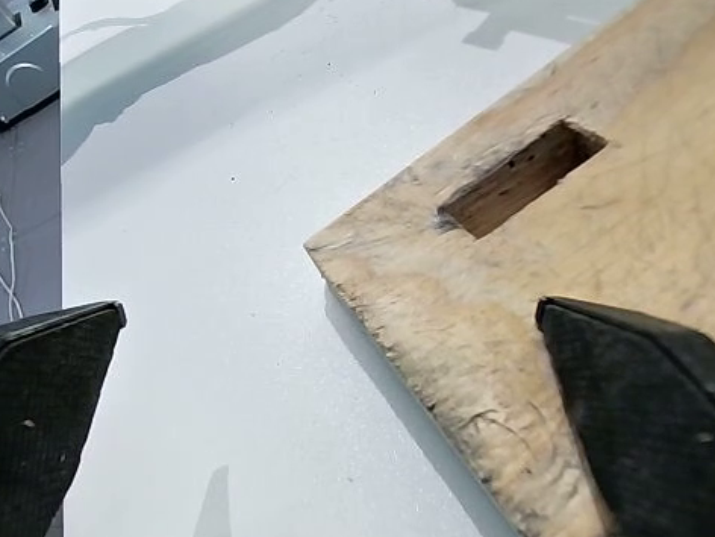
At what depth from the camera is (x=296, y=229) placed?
0.165 meters

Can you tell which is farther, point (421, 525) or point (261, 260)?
point (261, 260)

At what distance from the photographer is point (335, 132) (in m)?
0.185

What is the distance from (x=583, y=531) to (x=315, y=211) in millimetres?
122

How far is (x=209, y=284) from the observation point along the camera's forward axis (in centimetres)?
16.6

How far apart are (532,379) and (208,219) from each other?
0.137 meters

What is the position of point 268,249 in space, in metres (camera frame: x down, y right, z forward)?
(-0.007, -0.032, 0.165)

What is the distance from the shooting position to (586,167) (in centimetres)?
12.1

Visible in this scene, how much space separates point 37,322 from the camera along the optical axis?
0.244 ft

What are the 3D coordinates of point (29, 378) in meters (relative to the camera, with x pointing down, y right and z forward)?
(0.017, -0.050, 0.067)

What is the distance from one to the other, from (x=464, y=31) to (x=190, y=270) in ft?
0.468

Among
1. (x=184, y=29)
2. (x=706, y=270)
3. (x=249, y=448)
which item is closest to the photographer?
(x=706, y=270)

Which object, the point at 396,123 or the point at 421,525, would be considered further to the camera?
the point at 396,123

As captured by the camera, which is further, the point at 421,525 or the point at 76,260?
the point at 76,260

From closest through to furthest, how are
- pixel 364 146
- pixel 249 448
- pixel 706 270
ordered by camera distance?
pixel 706 270 → pixel 249 448 → pixel 364 146

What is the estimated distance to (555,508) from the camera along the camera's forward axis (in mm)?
83

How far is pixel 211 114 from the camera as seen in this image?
0.712 ft

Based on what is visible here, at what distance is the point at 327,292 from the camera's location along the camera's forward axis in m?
0.146

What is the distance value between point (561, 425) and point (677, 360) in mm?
32

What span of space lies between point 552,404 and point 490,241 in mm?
42

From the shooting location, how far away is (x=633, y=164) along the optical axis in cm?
11.6

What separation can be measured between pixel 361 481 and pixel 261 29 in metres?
0.220

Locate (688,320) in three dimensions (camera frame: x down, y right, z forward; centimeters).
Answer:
(1.0, 6.6, 9.5)
